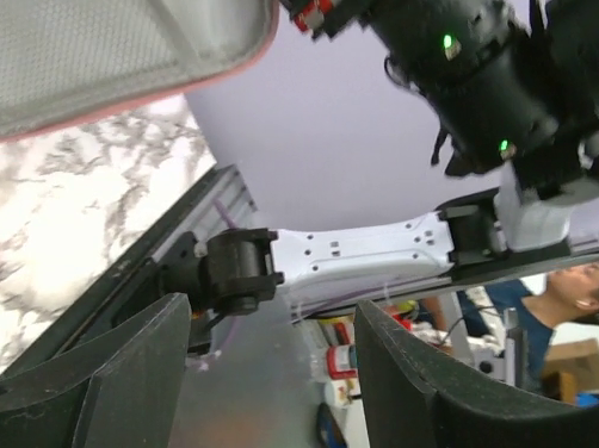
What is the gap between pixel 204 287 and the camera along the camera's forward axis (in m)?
0.50

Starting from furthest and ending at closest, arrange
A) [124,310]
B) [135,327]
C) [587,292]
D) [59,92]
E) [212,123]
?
[587,292] → [212,123] → [124,310] → [59,92] → [135,327]

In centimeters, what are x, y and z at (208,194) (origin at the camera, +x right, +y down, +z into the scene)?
(-13.7, -4.3, 70.3)

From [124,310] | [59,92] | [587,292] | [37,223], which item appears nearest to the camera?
[59,92]

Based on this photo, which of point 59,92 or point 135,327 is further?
point 59,92

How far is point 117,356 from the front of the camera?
9.0 cm

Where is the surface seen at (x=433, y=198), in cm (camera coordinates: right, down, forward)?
(21.9, -4.1, 77.4)

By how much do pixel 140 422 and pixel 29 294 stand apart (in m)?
0.34

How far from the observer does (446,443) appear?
64mm

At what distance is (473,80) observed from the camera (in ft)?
0.74

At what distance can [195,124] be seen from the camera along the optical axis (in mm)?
727

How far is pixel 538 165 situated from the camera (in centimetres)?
26.8

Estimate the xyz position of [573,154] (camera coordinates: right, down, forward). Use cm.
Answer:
(14.7, -3.7, 25.6)

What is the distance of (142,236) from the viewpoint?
21.21 inches

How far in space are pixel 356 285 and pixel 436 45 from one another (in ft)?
2.10

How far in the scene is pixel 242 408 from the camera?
629 millimetres

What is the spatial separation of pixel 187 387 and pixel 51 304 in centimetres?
20.1

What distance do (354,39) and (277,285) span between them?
0.39 m

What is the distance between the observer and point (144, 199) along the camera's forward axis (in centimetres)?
56.2

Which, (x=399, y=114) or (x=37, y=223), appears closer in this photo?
(x=37, y=223)

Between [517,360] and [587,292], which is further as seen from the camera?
[587,292]

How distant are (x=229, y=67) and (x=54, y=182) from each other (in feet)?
0.88

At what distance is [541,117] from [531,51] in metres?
0.03
